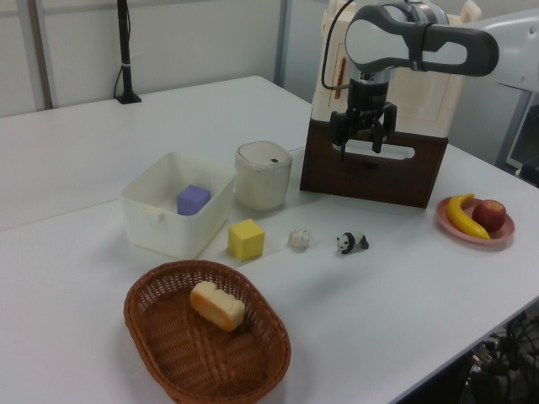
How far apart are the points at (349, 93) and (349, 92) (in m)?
0.002
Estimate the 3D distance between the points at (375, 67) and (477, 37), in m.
0.173
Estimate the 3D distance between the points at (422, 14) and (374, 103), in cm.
19.8
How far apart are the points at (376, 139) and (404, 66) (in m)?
0.325
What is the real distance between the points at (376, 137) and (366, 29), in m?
0.328
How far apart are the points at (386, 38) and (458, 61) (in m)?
0.120
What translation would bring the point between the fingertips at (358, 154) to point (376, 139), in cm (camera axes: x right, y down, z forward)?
3.8, -3.2, 0.6
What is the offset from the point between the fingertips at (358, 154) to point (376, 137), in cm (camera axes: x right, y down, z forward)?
3.9, -3.5, 0.2
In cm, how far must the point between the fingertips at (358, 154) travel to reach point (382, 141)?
5.6
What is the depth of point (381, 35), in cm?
76.5
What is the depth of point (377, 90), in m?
0.954
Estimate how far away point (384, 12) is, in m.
0.782
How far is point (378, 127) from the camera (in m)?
1.029
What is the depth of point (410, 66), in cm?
75.0
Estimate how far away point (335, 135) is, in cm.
99.9
